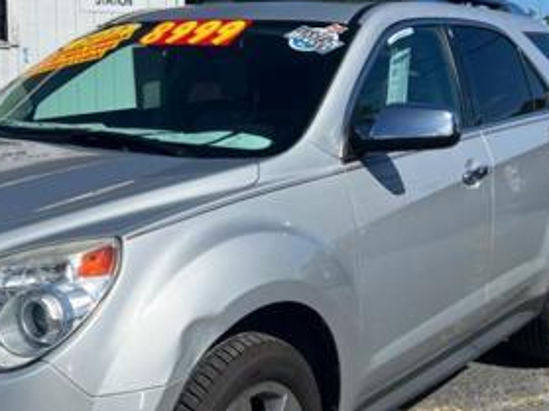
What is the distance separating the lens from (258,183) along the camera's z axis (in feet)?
9.32

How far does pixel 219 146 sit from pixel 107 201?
27.3 inches

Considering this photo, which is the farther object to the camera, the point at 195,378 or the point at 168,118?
the point at 168,118

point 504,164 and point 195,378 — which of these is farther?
point 504,164

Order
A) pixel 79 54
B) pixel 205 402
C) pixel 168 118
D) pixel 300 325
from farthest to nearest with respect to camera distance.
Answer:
pixel 79 54 > pixel 168 118 > pixel 300 325 > pixel 205 402

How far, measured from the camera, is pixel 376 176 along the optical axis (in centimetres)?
331

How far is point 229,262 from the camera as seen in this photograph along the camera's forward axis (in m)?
2.56

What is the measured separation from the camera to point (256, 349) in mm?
2603

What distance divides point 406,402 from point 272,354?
116 cm

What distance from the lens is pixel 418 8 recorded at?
4038mm

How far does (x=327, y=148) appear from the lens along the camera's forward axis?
3158 mm

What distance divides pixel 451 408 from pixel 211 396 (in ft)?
7.51

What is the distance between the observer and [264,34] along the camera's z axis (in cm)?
372

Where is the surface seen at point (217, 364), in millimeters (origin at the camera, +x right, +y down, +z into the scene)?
(-144, 399, 2487)

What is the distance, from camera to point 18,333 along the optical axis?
2.20 metres

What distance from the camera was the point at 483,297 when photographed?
4.04 m

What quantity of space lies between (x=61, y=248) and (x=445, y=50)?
228cm

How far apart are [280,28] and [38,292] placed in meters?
1.81

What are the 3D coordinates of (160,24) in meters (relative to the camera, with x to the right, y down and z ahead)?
(-0.48, -0.75, 4.09)

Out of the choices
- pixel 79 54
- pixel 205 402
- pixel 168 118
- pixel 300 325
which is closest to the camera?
pixel 205 402

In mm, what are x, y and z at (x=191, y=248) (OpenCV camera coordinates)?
(-209, 109, 2483)

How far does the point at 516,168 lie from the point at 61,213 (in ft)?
7.96

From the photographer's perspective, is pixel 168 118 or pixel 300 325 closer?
pixel 300 325
